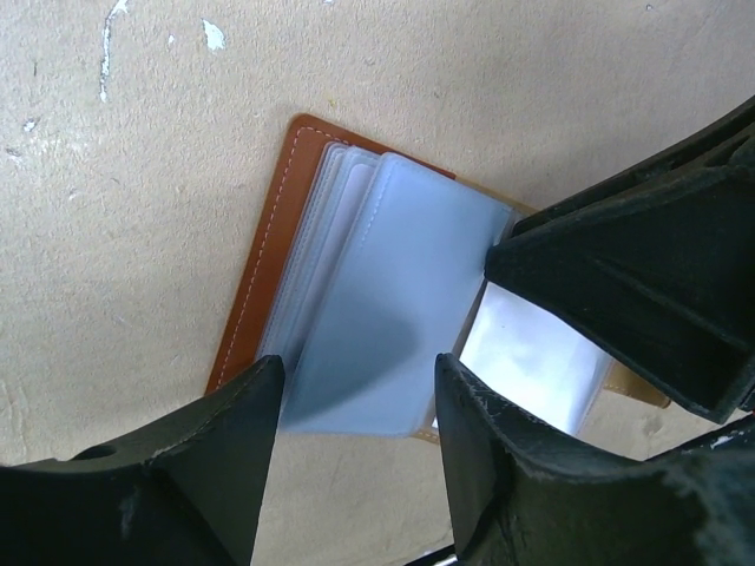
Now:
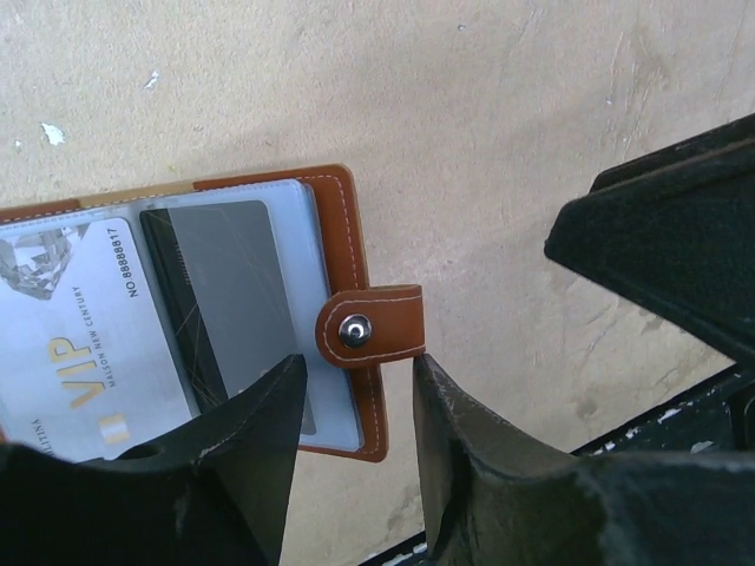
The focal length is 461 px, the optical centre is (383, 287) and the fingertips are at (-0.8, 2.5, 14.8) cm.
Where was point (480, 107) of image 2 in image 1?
[643, 99]
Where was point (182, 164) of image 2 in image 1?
[343, 100]
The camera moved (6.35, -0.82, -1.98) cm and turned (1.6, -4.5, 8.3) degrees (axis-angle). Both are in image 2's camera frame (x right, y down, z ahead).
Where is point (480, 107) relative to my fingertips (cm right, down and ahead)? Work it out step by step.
Match in image 1: (643, 99)
Lens distortion: small
Corrected for the turn = (643, 99) rotated by (-1.6, 4.5, -8.3) degrees = (659, 66)
Shift in x = 659 − 480 = 179 px
Pixels from centre = 659 − 383 = 276 px
Depth = (focal length × move right − pixels from centre × move ahead) / shift = (461 × 6.35 − 276 × (-1.98)) / 179 = (2927.35 − (-546.48)) / 179 = 3473.83 / 179 = 19.4 cm
Right of the camera = (x − centre x) × depth / focal length = (480 − 383) × 19.4 / 461 = 4.1 cm
Down from the camera = (y − centre y) × depth / focal length = (107 − 287) × 19.4 / 461 = -7.6 cm
From the fingertips = (right, down, depth) − fingertips = (4.1, -7.6, 19.4) − (-0.8, 2.5, 14.8) = (4.9, -10.1, 4.6) cm
Is that point where the fingertips would close? no
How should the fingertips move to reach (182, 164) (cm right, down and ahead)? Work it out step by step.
Match in image 1: (343, 100)
Lens distortion: small
Corrected for the turn = (343, 100) rotated by (-1.6, 4.5, -8.3) degrees = (354, 121)
Shift in x = 354 − 182 = 172 px
Pixels from centre = 354 − 383 = -29 px
Depth = (focal length × move right − pixels from centre × move ahead) / shift = (461 × 6.35 − (-29) × (-1.98)) / 172 = (2927.35 − 57.42) / 172 = 2869.93 / 172 = 16.7 cm
Right of the camera = (x − centre x) × depth / focal length = (182 − 383) × 16.7 / 461 = -7.3 cm
Down from the camera = (y − centre y) × depth / focal length = (164 − 287) × 16.7 / 461 = -4.5 cm
From the fingertips = (right, down, depth) − fingertips = (-7.3, -4.5, 16.7) − (-0.8, 2.5, 14.8) = (-6.5, -7.0, 1.9) cm
Is that point where the fingertips would close? no
